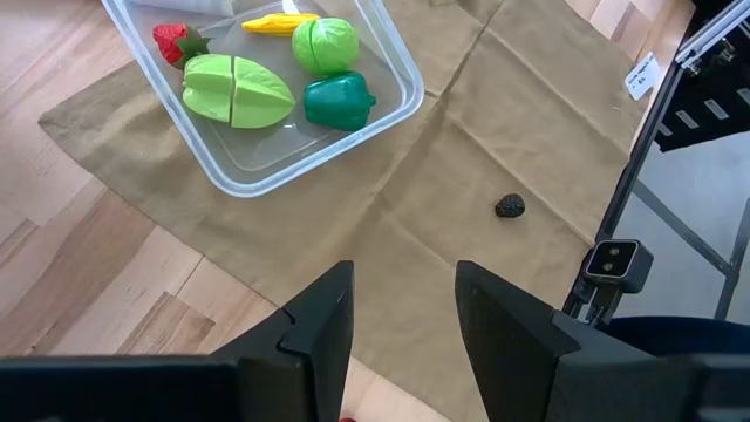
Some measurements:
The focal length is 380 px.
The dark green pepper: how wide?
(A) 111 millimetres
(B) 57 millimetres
(B)
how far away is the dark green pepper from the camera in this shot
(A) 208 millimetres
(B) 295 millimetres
(B)
